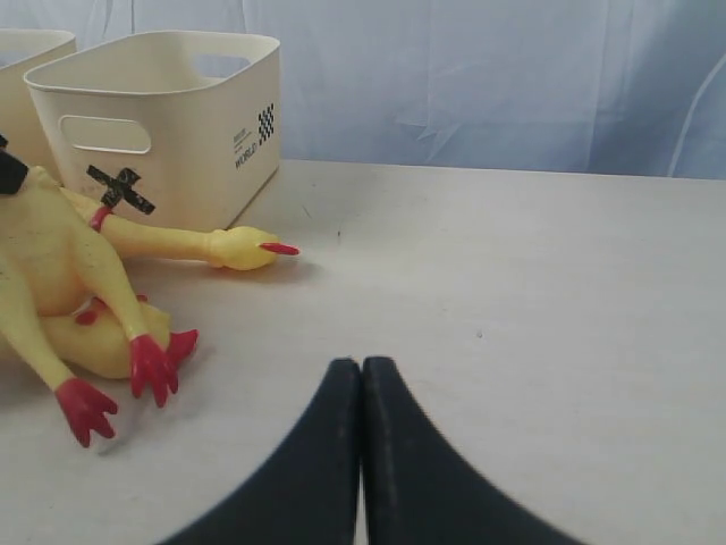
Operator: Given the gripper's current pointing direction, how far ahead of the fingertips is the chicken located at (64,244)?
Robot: I'd say 23.4 centimeters.
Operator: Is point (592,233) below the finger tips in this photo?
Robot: No.
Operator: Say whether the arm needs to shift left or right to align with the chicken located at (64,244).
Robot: It's left for the chicken located at (64,244).
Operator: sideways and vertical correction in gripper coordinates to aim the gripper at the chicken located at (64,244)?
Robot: It's 18.4 centimeters left and 5.0 centimeters down in the gripper's frame.
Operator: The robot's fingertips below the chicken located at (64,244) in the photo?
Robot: Yes.
